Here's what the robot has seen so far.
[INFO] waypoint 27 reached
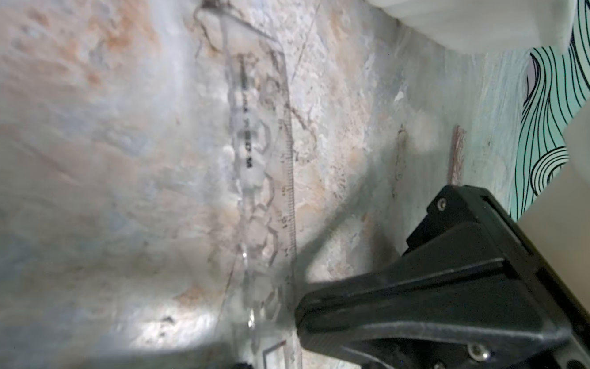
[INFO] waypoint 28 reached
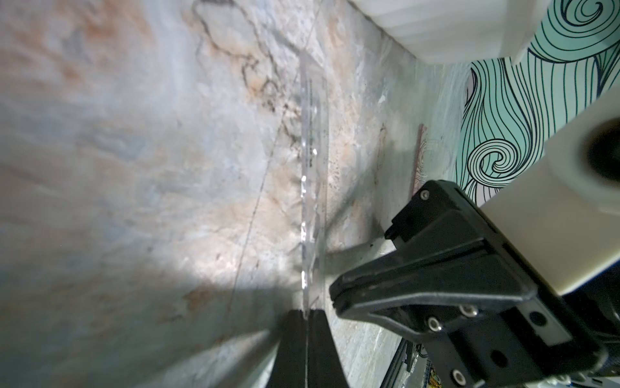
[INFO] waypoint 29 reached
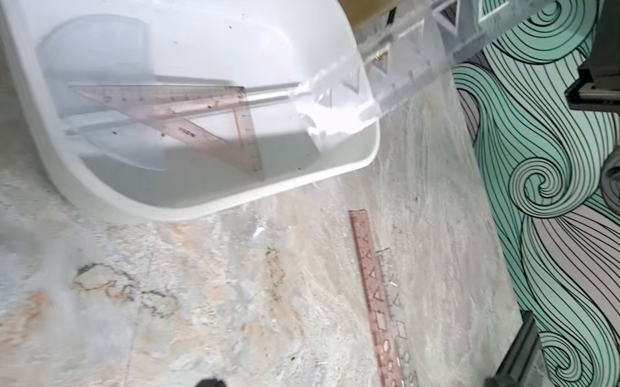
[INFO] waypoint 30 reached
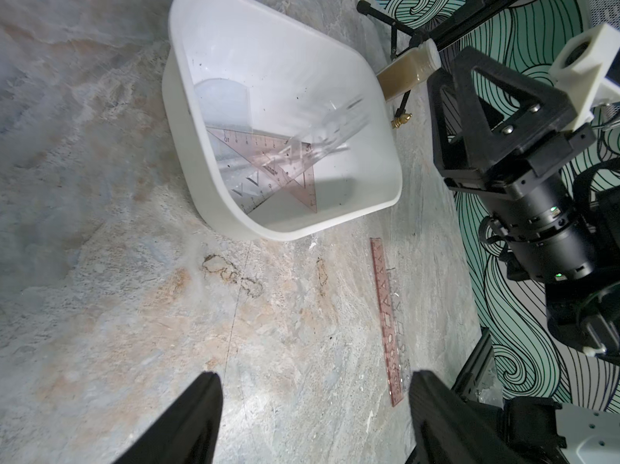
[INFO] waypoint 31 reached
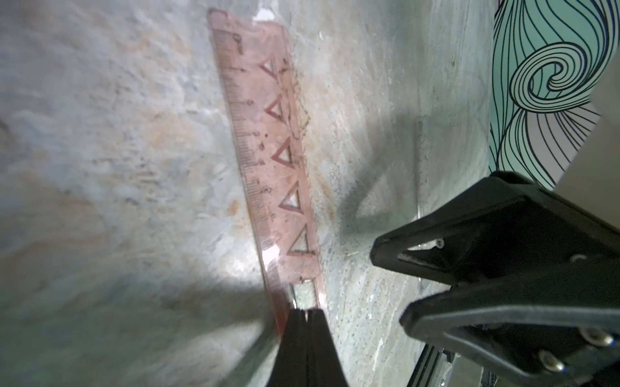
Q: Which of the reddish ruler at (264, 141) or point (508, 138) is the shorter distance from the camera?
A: The reddish ruler at (264, 141).
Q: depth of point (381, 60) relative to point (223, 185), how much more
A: 6.5cm.
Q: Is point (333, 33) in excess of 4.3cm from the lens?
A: Yes.
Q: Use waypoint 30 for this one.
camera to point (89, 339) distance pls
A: 14.9cm.
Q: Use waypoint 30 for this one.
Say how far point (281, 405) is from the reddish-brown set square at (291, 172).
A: 20.7cm.
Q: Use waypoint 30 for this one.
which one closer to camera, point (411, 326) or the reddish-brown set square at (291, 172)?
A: The reddish-brown set square at (291, 172).
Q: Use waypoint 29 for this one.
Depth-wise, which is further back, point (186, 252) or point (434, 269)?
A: Point (434, 269).
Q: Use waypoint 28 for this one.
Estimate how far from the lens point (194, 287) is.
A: 6.1cm.
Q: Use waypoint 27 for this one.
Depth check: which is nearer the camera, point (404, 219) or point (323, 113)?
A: Point (323, 113).
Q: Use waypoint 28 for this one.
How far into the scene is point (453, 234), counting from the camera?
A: 11.3cm.
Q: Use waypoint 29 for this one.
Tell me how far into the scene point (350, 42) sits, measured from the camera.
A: 31.9cm.
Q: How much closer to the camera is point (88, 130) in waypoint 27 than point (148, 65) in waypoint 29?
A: 19.6cm.
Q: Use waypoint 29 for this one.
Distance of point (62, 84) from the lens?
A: 22.4cm.
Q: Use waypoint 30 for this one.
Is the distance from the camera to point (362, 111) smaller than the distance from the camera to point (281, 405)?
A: No.
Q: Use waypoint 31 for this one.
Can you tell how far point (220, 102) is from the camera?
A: 7.2cm.
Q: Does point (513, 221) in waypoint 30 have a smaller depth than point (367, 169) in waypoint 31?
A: No.
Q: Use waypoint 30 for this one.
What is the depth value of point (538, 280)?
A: 23.9cm.
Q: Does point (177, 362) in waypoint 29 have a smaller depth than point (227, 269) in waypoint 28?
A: No.
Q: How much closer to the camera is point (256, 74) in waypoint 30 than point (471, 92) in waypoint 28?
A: 30.9cm.
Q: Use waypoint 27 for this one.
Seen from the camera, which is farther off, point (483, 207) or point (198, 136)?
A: Point (483, 207).
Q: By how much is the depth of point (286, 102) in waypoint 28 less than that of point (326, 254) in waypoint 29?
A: 26.0cm.
